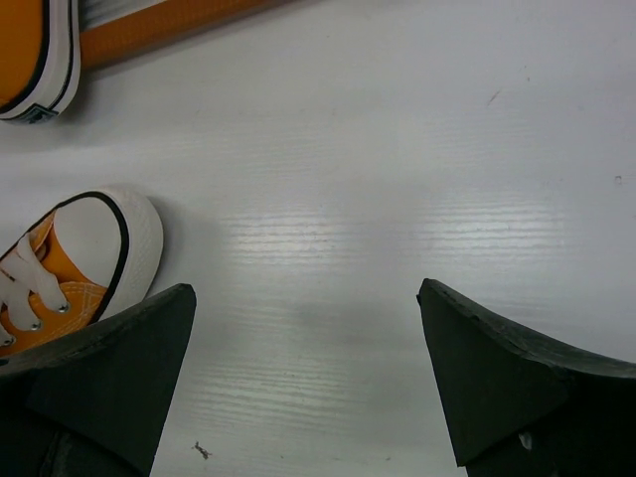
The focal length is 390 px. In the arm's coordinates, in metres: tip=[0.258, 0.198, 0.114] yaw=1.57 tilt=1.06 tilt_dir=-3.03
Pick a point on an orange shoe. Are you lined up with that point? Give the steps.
Orange shoe: pixel (38, 29)
Where the gripper would land, going straight down: (342, 298)
Offset right in the image ~ -0.166 m
Offset up in the image ~ 0.158 m
Image right, in the arm's axes = (cos(yaw), sin(yaw)) = (cos(1.57), sin(1.57)) = (0.001, 1.000)
Image up, in the arm's axes = (-sin(yaw), cos(yaw)) = (-1.000, 0.001)
Move = offset right * image right + offset up * image up = -0.166 * (0.001, 1.000) + 0.158 * (-1.000, 0.001) = (-0.158, -0.166) m
Target = tip + move = (0.258, 0.198) + (-0.158, -0.166) = (0.100, 0.032) m
Length of the move = sqrt((-0.158)**2 + (-0.166)**2) = 0.229 m
Lined up (within 0.02 m)? 0.229 >= 0.02, so no
